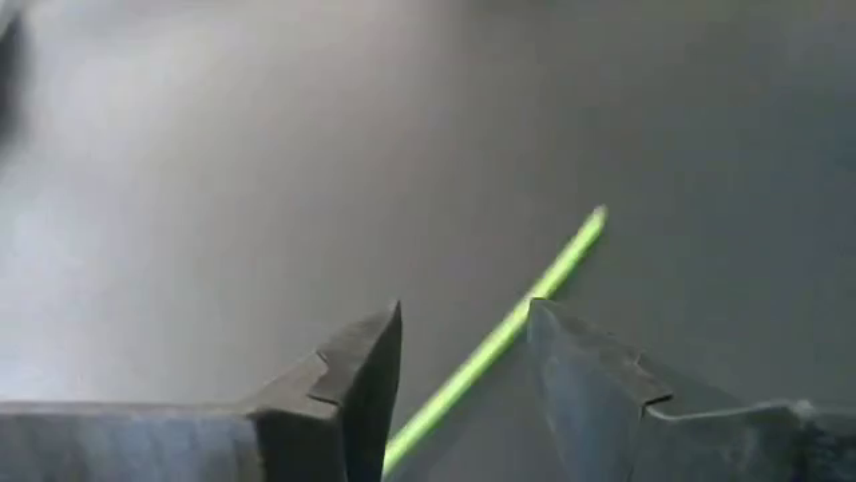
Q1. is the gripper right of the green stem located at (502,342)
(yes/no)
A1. No

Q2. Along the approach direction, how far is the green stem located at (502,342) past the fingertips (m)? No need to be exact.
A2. About 0.04 metres

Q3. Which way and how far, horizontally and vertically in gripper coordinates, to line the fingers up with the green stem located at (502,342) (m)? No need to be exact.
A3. Right 0.02 metres / down 0.03 metres

